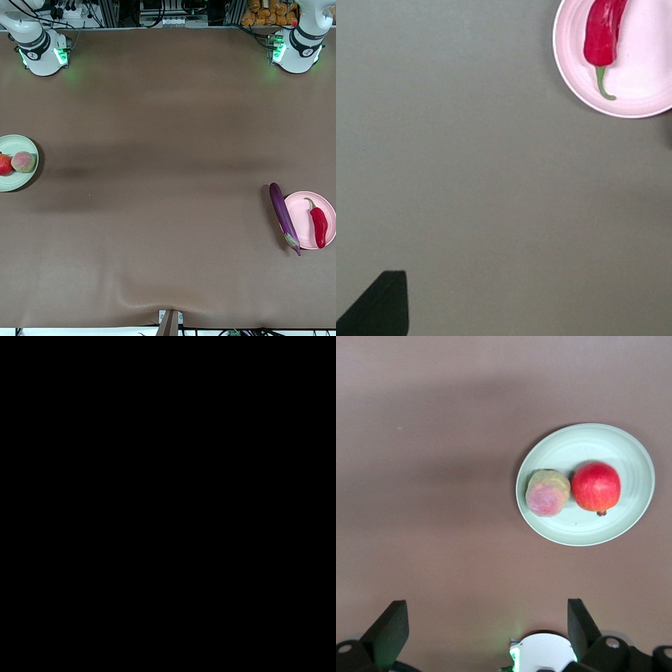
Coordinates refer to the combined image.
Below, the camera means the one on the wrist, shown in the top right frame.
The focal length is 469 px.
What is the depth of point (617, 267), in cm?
64.3
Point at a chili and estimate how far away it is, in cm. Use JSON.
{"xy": [606, 17], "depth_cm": 56.2}
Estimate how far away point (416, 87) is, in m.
0.626
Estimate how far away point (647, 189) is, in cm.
62.8
